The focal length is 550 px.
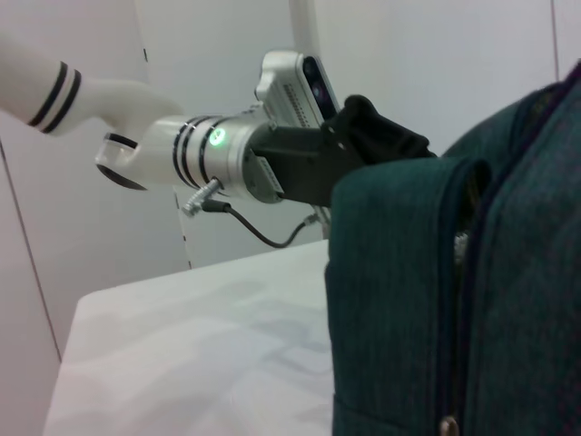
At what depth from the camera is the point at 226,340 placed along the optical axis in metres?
0.506

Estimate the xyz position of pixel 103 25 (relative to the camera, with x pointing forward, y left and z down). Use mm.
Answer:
(1365, 477, -476)

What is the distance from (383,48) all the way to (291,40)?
1.453ft

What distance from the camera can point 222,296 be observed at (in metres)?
0.619

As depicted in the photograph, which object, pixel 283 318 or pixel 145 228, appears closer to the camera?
pixel 283 318

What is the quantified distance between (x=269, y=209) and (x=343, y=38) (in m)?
0.495

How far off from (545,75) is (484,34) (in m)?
0.121

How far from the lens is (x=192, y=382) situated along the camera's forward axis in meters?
0.437

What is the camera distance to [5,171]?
137.2 centimetres

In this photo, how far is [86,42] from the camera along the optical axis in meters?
1.369

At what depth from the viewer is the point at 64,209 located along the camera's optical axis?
142.2 centimetres

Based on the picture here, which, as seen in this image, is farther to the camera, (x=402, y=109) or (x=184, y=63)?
(x=184, y=63)

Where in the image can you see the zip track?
(463, 273)

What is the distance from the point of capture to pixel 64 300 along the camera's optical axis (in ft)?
4.762

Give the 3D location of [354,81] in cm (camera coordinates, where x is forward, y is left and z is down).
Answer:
(116.4, -12.2, -29.2)

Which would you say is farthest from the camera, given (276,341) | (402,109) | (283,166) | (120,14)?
(120,14)

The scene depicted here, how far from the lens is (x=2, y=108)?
42.9cm

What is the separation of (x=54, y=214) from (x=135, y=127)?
3.532 feet
